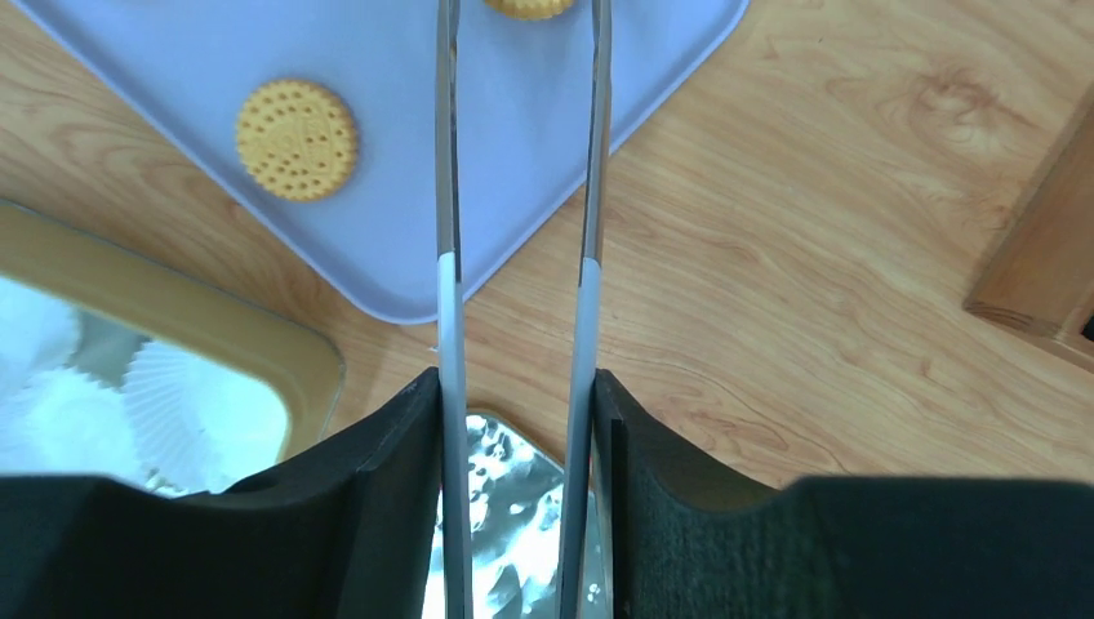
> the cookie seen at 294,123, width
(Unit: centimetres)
4.9 centimetres
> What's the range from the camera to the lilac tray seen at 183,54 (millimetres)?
225 millimetres
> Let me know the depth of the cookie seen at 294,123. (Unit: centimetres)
22.4 centimetres
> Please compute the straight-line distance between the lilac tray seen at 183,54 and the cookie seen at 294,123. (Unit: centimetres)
5.4 centimetres
